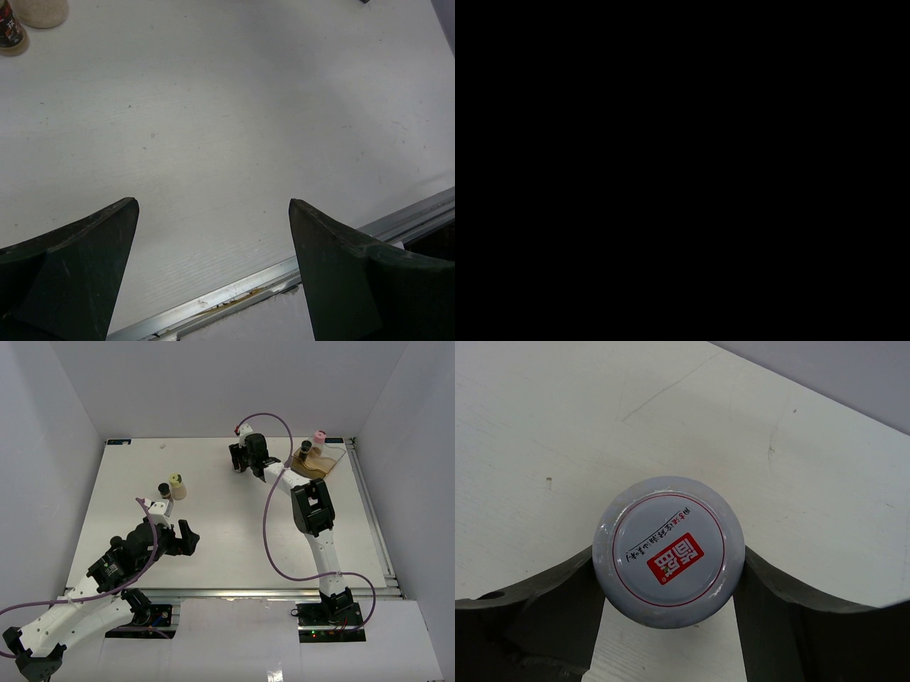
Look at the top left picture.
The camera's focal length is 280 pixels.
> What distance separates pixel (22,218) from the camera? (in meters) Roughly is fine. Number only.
0.29
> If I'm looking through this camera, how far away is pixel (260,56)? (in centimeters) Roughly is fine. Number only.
42
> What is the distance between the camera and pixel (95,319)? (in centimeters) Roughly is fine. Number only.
10
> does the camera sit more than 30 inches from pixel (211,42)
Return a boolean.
false
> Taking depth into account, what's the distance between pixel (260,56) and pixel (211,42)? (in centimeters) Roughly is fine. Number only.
8
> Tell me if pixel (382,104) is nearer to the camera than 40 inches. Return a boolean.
true
